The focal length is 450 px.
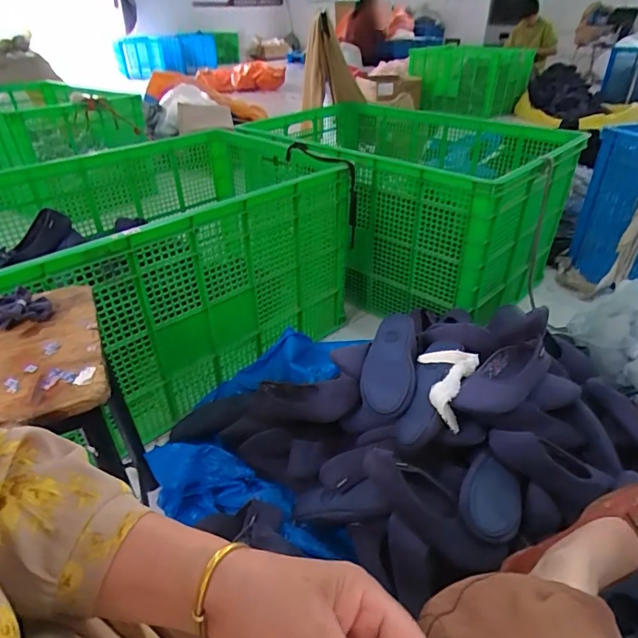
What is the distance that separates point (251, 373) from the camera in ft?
4.206

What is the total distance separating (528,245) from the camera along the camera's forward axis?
1505 mm

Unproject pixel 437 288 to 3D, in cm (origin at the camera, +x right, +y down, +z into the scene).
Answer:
(35.9, -9.3, 136.7)

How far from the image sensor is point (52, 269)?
811mm

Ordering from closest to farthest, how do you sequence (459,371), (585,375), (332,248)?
1. (459,371)
2. (585,375)
3. (332,248)

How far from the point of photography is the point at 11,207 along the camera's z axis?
1.280 metres

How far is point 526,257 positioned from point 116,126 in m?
2.157

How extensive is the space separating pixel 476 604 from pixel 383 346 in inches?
23.43

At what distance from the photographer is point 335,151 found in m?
1.327

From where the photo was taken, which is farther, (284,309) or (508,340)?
(284,309)

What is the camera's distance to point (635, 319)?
46.66 inches

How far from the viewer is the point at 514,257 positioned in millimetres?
1456

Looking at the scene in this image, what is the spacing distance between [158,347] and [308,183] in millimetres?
552

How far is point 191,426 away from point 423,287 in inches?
30.86

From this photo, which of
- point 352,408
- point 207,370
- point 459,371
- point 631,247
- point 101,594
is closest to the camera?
point 101,594

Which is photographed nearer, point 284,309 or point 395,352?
point 395,352

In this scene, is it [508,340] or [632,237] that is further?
[632,237]

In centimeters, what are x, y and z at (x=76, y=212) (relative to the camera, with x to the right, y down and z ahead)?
(-76.6, -33.5, 142.1)

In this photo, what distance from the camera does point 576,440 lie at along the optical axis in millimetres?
881

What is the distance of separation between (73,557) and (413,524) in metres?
0.612

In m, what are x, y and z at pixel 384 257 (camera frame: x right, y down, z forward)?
(0.213, -0.198, 1.457)

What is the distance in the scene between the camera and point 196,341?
112.2 cm

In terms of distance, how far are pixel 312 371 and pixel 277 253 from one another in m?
0.346
